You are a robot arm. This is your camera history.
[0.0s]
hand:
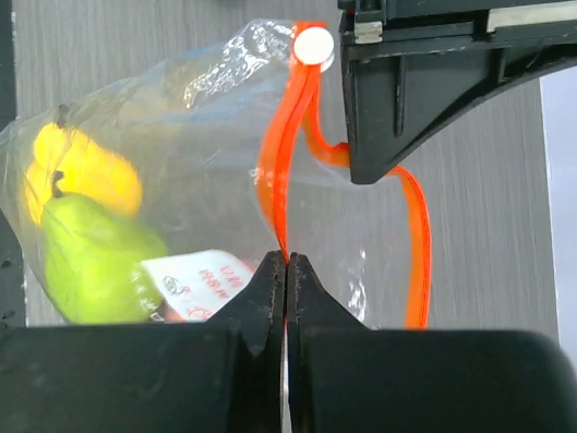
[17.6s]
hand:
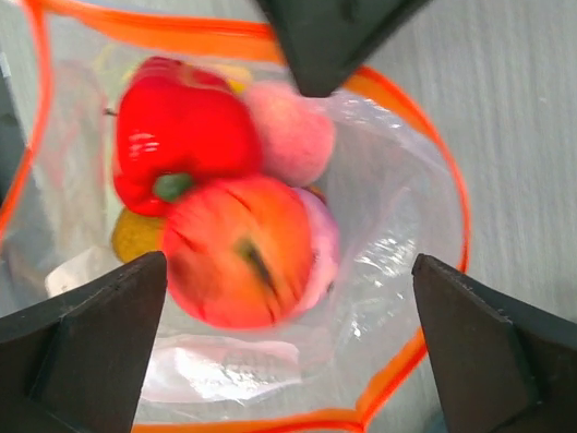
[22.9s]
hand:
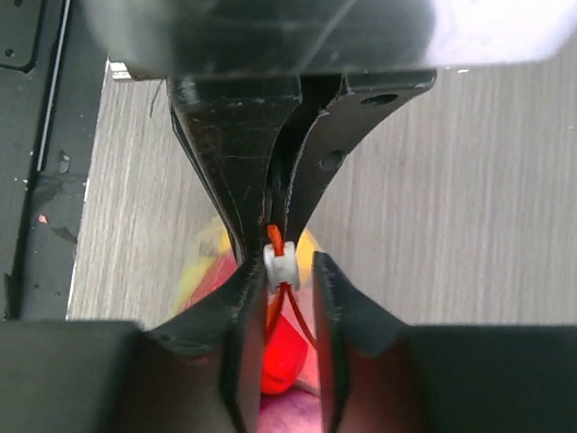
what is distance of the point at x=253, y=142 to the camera 0.101m
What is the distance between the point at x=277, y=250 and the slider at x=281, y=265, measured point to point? 0.005m
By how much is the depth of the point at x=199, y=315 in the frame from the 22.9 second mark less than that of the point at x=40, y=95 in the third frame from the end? 0.319m
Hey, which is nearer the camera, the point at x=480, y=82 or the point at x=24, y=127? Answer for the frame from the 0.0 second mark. the point at x=480, y=82
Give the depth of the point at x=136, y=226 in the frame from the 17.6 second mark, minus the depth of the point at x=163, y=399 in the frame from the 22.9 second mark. 0.187m
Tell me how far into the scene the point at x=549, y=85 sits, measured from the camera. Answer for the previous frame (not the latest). 0.376m
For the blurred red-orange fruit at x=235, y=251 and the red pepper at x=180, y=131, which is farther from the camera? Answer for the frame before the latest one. the red pepper
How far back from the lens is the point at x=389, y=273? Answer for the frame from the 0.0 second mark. 0.541m
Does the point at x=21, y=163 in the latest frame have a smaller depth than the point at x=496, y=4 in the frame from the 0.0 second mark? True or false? false
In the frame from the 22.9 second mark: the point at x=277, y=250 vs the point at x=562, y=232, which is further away the point at x=562, y=232
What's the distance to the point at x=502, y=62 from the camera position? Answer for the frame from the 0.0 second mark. 0.158m
